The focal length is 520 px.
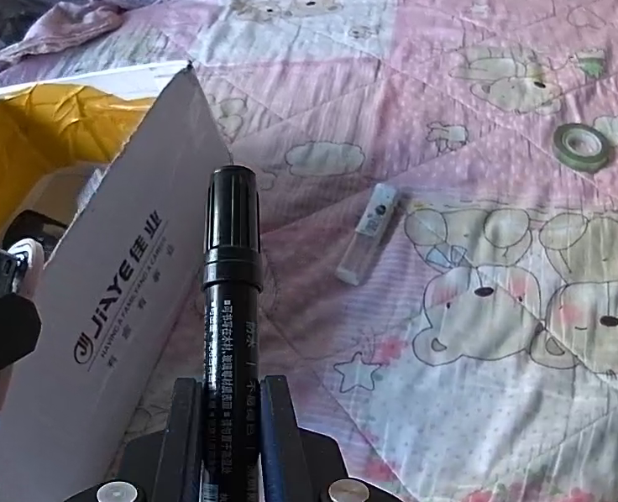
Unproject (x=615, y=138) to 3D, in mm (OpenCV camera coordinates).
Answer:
(261, -93, 374)

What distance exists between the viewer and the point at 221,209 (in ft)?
0.447

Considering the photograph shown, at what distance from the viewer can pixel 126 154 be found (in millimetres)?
281

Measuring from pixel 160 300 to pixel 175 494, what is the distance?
0.260m

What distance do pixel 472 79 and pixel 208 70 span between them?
0.288 meters

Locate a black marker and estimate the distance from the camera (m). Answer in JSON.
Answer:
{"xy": [228, 374], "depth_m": 0.118}

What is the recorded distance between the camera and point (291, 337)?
0.327 m

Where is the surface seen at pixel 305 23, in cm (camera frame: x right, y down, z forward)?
(0.3, -26.8, 57.2)

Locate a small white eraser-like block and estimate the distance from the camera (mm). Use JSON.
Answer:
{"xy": [369, 233], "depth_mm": 357}

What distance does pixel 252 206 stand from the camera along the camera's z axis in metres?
0.139

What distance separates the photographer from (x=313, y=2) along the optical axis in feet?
1.986

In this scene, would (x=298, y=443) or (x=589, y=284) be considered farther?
(x=589, y=284)

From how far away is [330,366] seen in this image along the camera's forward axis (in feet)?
1.014

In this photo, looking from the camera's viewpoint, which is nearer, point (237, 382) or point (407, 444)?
point (237, 382)

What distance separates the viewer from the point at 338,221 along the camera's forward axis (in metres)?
0.378

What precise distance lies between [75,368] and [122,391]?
0.049 m

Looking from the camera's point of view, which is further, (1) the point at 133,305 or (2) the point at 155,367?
(2) the point at 155,367

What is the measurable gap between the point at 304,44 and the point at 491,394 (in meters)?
0.422

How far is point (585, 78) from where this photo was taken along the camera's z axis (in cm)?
41.7
